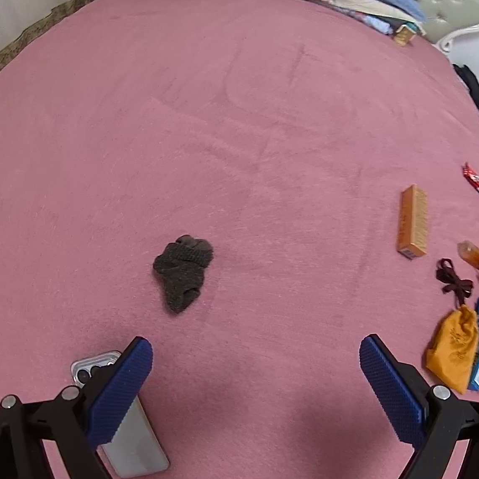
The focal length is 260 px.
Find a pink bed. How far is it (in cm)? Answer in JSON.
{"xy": [255, 133], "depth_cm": 36.0}
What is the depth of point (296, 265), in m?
0.318
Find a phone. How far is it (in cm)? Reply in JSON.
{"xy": [129, 427], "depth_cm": 22.5}
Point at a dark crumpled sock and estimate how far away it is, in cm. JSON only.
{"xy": [182, 265], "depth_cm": 24.8}
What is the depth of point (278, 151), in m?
0.359
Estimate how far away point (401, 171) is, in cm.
41.1
